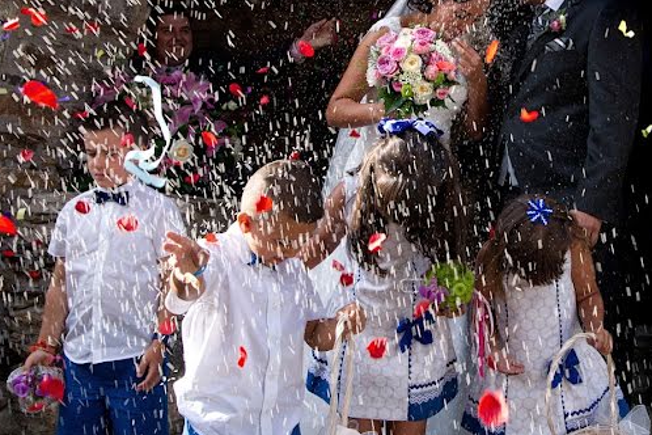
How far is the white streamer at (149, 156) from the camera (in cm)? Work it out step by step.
Endpoints: (154, 80), (144, 184)
True span ≈ 33.4 cm
Span in the image = √((154 - 144)² + (184 - 80)²) = 104 px
Focal length ≈ 1080 px
Depth = focal length · true span / span in the image = 1080 · 33.4 / 104 = 346.8 cm
